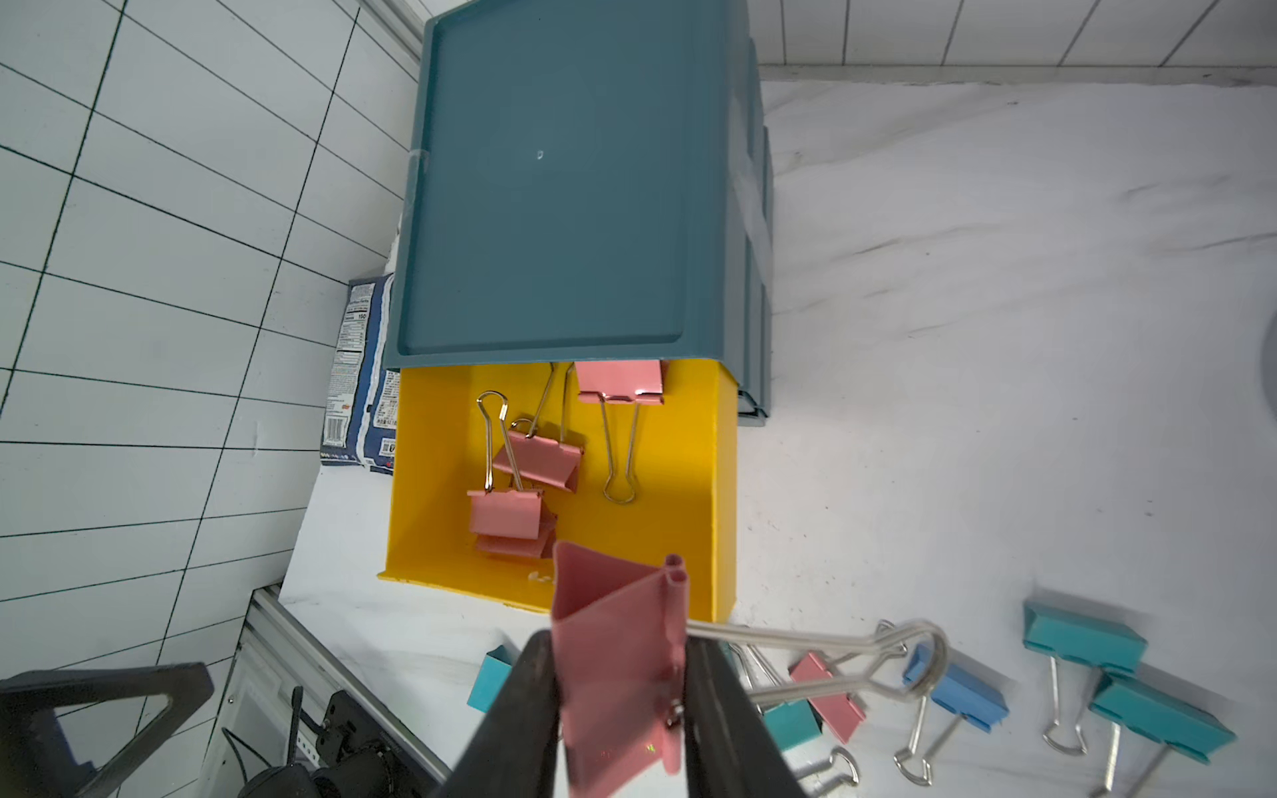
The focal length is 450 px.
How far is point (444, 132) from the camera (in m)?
0.256
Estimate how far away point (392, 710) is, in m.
0.492
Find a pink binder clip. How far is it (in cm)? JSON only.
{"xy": [618, 613], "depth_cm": 7.9}
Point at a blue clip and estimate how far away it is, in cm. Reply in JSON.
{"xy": [964, 693], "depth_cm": 29.2}
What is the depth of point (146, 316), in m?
0.443
